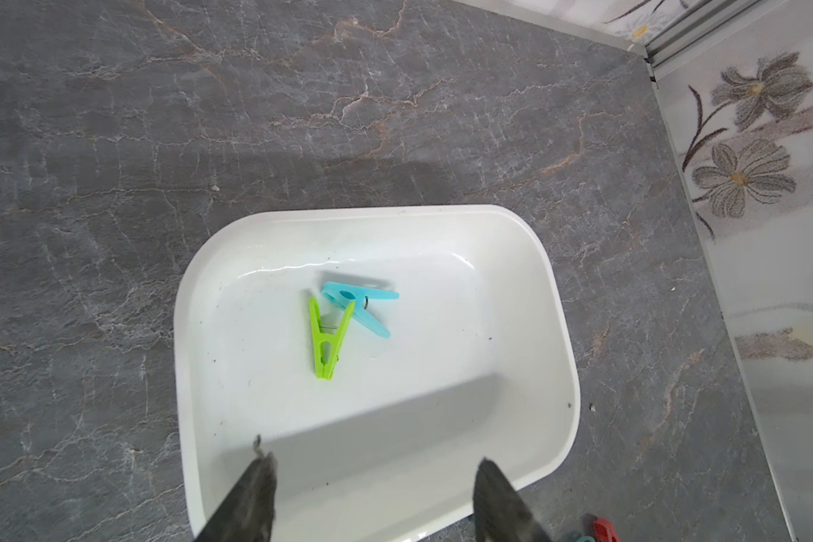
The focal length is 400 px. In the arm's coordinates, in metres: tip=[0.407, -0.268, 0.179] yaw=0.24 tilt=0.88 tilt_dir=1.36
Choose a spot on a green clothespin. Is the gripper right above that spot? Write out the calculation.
Green clothespin: pixel (327, 339)
Going straight down, the gripper lands at: (243, 419)
Offset right in the picture ≈ 0.046 m
Offset up in the picture ≈ 0.043 m
Picture right, in the arm's axes = (cos(yaw), sin(yaw)) = (cos(0.24), sin(0.24)) = (0.971, 0.238)
Picture up, in the arm's axes = (-sin(yaw), cos(yaw)) = (-0.238, 0.971)
Move = offset right × picture right + offset up × picture up = 0.046 × (0.971, 0.238) + 0.043 × (-0.238, 0.971) = (0.034, 0.053) m
Goal = tip + move = (0.407, -0.268) + (0.034, 0.053) = (0.441, -0.215) m
Distance to move = √(0.034² + 0.053²) = 0.063 m
Lined up (within 0.02 m)? 0.063 ≥ 0.02, so no
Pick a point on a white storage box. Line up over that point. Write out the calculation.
White storage box: pixel (555, 330)
Going straight down, the gripper lands at: (243, 419)
Offset right in the picture ≈ 0.194 m
Offset up in the picture ≈ 0.050 m
Picture right, in the arm's axes = (cos(yaw), sin(yaw)) = (cos(0.24), sin(0.24)) = (0.971, 0.238)
Picture up, in the arm's axes = (-sin(yaw), cos(yaw)) = (-0.238, 0.971)
Move = offset right × picture right + offset up × picture up = 0.194 × (0.971, 0.238) + 0.050 × (-0.238, 0.971) = (0.176, 0.095) m
Goal = tip + move = (0.407, -0.268) + (0.176, 0.095) = (0.583, -0.173) m
Distance to move = √(0.176² + 0.095²) = 0.200 m
Lined up before the move (within 0.02 m)? 0.200 ≥ 0.02, so no
